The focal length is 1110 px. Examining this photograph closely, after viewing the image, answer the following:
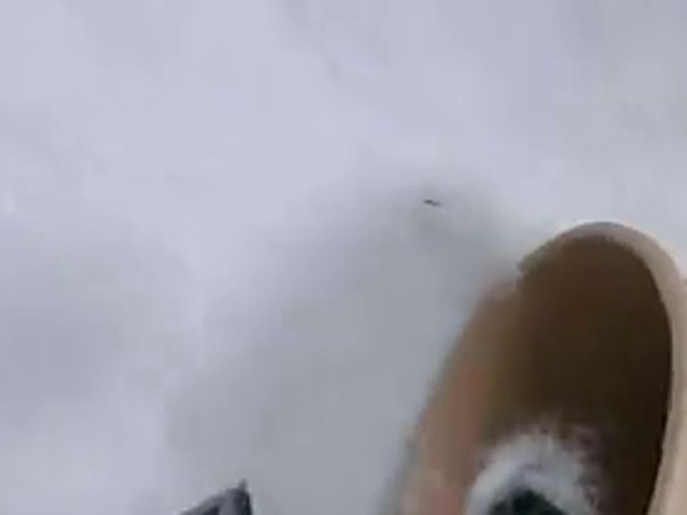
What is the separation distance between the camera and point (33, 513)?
7.57 inches

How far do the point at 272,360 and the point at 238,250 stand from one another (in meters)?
0.02

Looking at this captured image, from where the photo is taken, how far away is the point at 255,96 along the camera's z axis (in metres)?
0.17

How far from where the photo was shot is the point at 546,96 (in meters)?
0.17

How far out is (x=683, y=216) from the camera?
0.18 metres

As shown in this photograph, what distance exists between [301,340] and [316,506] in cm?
3.4

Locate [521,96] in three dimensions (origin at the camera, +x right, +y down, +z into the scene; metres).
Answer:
(0.027, -0.025, 0.174)

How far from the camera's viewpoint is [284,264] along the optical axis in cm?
18.0

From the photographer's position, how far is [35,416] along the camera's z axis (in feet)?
0.61

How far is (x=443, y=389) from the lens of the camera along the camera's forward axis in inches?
7.42

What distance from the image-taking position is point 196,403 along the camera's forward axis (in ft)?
0.62

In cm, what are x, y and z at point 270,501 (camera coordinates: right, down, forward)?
(-1.3, 4.4, 19.8)

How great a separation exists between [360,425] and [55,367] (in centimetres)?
5.3

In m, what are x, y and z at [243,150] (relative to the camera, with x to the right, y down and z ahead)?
(-0.015, -0.016, 0.171)

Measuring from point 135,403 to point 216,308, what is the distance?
22mm

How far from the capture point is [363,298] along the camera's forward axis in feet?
0.60

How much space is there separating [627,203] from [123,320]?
0.08 metres
